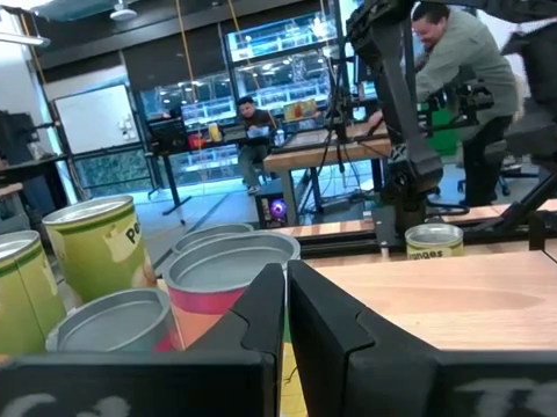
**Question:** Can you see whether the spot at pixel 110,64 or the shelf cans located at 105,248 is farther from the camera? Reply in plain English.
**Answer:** The spot at pixel 110,64 is deeper.

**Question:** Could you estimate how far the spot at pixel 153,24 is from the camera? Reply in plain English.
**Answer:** I'd estimate 4.312 m.

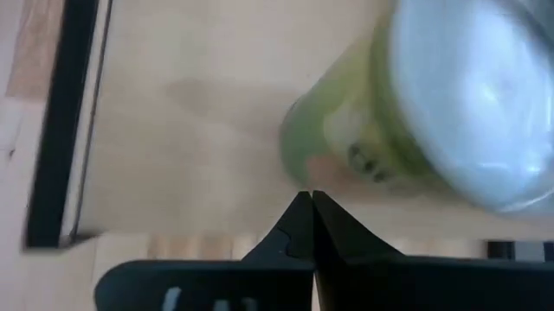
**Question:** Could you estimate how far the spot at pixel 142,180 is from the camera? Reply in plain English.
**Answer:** I'd estimate 0.106 m.

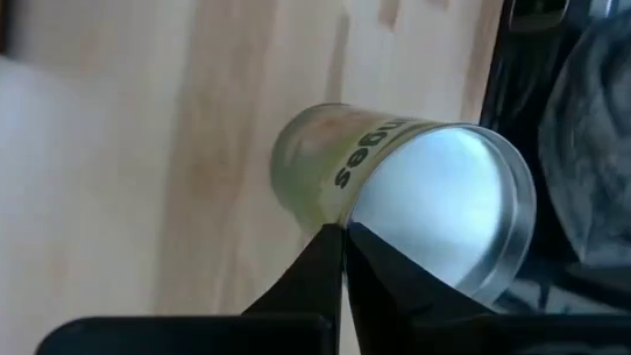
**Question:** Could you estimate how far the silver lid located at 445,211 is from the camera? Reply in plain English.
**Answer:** I'd estimate 0.135 m.

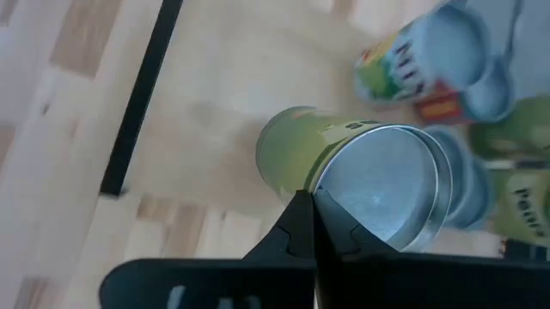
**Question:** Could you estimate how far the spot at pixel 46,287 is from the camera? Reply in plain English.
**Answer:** I'd estimate 0.176 m.

